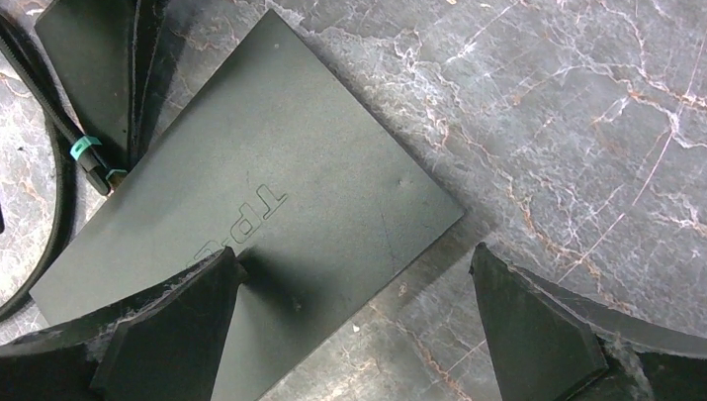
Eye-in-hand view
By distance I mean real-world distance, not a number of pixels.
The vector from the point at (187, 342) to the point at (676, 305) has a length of 14.8 centimeters.
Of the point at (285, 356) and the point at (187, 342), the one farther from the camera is the point at (285, 356).
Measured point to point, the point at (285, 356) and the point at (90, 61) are 14.3 centimeters apart.
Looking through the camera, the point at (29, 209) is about 22.1 centimeters away.
